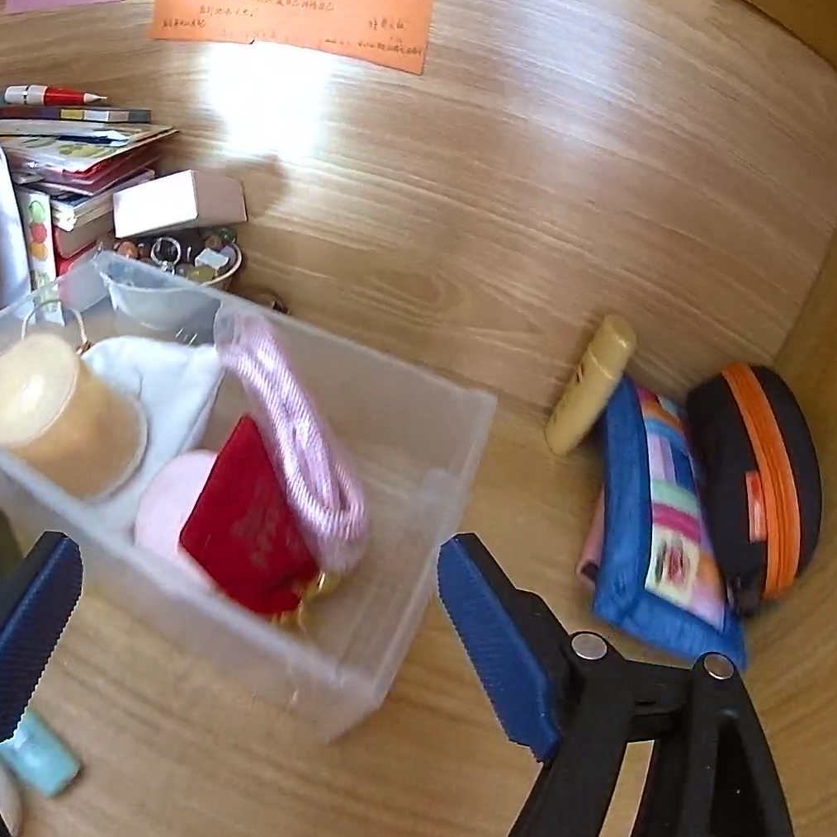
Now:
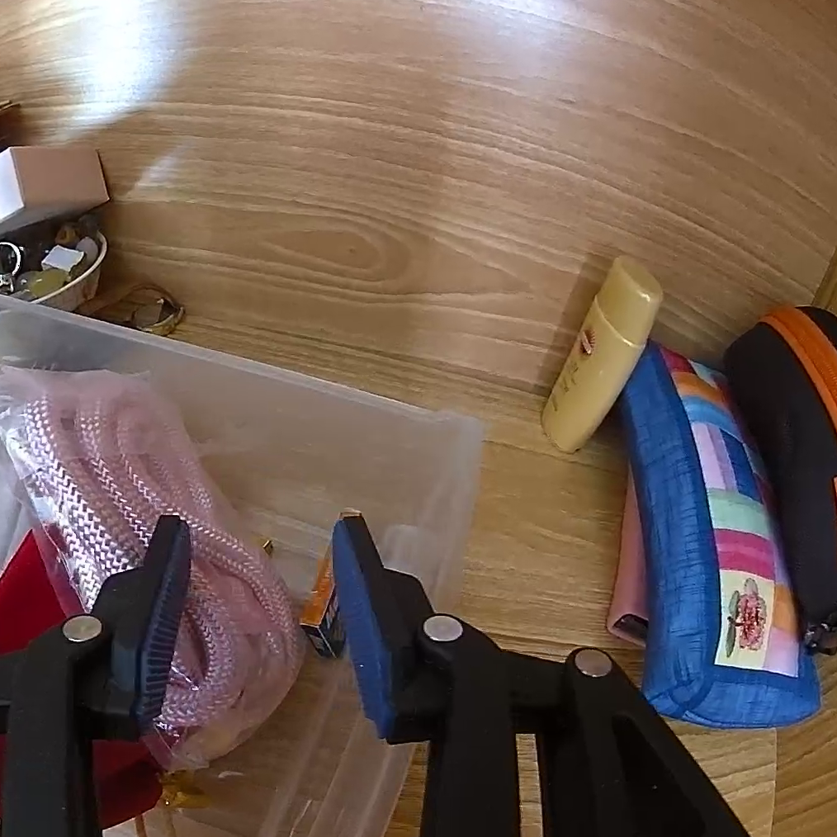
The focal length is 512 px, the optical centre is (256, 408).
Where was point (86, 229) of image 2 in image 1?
[226, 240]
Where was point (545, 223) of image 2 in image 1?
[561, 285]
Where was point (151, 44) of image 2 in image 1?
[297, 111]
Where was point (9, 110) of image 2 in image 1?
[172, 134]
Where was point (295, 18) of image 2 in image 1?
[406, 115]
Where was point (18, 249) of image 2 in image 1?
[179, 245]
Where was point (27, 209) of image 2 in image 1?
[196, 219]
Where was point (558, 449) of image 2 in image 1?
[554, 452]
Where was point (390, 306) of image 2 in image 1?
[443, 332]
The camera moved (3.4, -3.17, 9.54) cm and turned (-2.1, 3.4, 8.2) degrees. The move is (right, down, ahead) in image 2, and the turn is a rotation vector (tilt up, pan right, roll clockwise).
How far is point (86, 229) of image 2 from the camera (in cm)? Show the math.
Match in image 1: (226, 240)
Lens distortion: too large to triangulate
Depth ≈ 26.8 cm
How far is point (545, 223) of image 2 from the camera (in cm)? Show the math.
Match in image 1: (561, 285)
Lens distortion: too large to triangulate
Depth ≈ 21.2 cm
